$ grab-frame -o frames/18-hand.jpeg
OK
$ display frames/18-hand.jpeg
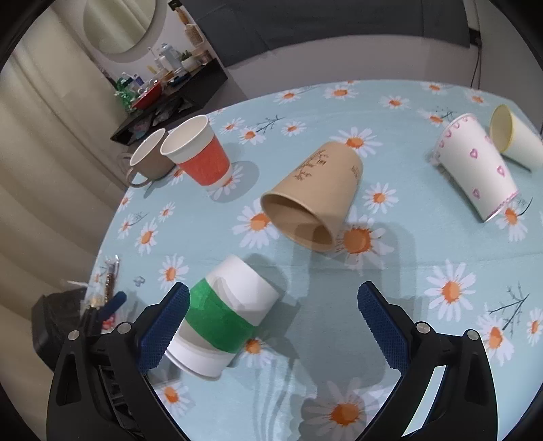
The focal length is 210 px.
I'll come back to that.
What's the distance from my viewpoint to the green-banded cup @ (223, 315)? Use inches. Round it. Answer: 5 inches
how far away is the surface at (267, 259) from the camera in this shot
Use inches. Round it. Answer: 8 inches
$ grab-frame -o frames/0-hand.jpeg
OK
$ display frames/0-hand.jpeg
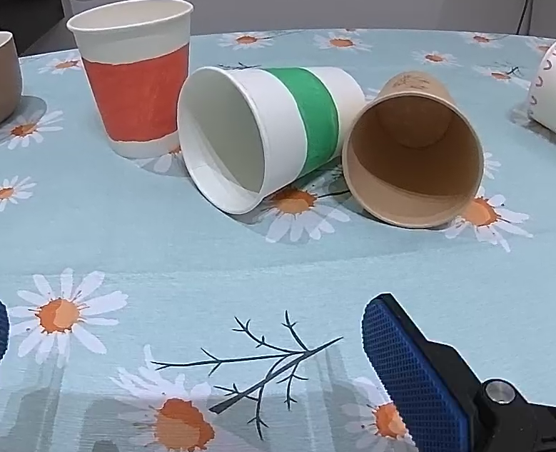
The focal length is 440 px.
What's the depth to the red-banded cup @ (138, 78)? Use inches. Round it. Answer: 9 inches
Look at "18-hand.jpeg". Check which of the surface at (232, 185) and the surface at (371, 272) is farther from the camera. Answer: the surface at (232, 185)
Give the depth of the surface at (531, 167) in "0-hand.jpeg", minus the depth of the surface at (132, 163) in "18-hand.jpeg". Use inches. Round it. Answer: -3 inches
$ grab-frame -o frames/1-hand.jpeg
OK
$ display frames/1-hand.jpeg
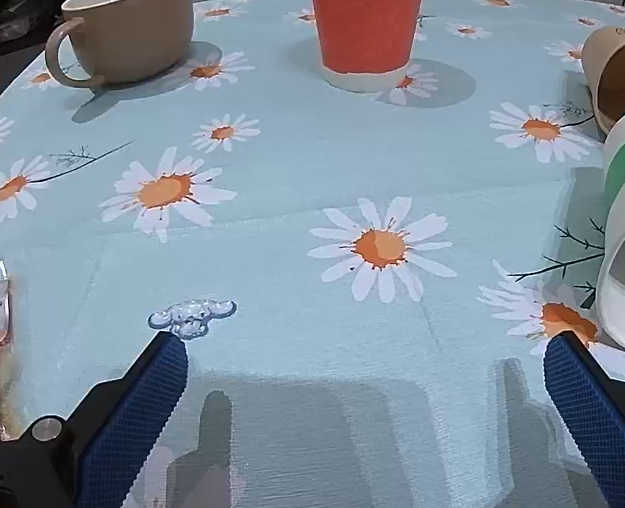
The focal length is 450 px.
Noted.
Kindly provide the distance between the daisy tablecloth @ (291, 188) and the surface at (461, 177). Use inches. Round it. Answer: 3 inches
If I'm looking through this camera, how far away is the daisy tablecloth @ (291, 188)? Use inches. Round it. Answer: 8 inches
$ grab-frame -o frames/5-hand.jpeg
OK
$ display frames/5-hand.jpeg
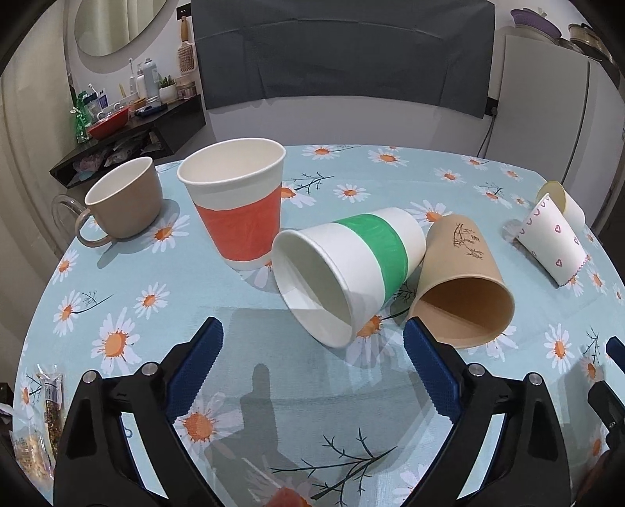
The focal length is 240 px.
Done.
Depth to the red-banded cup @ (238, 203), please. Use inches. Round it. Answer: 6 inches
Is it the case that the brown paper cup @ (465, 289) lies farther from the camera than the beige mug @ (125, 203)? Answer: no
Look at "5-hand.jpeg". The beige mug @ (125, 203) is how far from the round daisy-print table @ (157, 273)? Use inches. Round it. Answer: 3 inches
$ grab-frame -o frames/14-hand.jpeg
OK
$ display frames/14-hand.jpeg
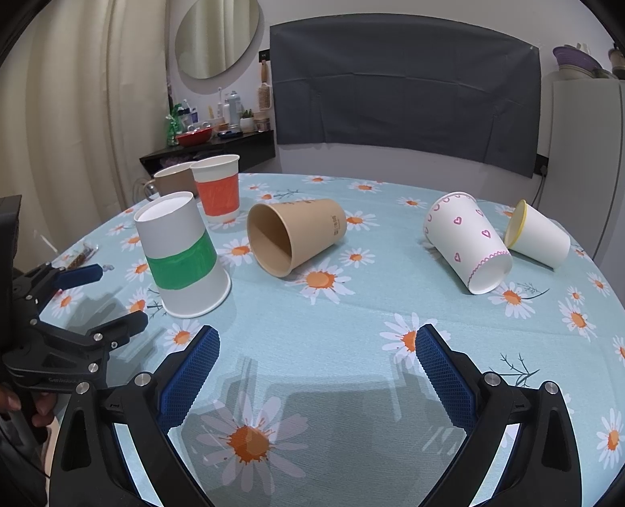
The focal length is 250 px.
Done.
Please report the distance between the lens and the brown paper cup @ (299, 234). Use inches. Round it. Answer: 8 inches
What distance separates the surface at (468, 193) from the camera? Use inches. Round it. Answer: 34 inches
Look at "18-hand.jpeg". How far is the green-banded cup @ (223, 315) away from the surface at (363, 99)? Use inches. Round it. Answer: 14 inches
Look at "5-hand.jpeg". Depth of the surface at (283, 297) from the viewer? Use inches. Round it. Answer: 7 inches
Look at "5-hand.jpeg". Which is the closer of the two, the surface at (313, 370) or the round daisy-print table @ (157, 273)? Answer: the surface at (313, 370)
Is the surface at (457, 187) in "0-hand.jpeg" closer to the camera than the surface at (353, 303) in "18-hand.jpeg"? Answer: no
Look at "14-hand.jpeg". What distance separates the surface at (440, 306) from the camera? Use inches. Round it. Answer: 8 inches
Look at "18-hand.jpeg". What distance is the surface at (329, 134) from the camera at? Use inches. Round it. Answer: 10 inches
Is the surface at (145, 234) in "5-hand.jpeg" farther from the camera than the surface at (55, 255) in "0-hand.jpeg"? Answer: yes
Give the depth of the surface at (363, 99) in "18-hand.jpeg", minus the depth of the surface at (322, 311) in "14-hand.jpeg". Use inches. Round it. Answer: 3 inches
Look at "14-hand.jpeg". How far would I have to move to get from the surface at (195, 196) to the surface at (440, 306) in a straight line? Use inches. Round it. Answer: 19 inches
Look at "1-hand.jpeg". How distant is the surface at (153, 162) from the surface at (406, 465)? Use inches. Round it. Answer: 7 inches
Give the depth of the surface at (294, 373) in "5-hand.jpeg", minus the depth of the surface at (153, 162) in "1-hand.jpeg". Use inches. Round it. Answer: -3 inches
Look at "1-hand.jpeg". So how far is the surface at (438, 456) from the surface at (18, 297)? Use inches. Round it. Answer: 7 inches
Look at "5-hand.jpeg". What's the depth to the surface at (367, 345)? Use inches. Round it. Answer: 6 inches
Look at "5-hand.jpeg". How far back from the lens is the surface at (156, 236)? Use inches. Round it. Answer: 9 inches
